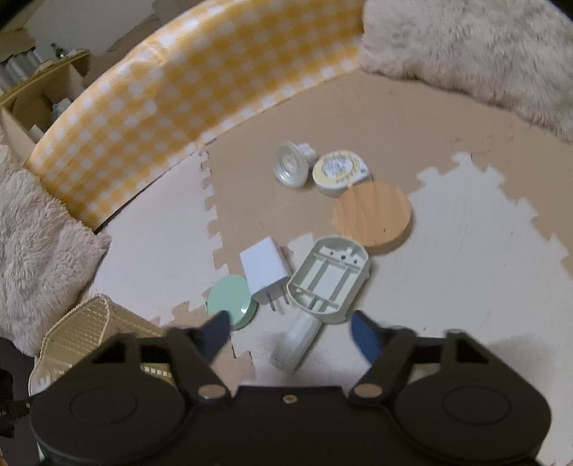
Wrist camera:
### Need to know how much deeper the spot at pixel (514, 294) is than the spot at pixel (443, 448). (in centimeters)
11.4 cm

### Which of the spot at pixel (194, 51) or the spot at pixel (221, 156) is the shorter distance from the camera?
the spot at pixel (194, 51)

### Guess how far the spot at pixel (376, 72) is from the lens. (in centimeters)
35.7 cm

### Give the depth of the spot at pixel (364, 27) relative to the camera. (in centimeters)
30.9 cm

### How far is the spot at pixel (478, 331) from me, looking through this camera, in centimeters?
14.9 cm

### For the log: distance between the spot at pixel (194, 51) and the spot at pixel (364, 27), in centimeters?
26.8 cm

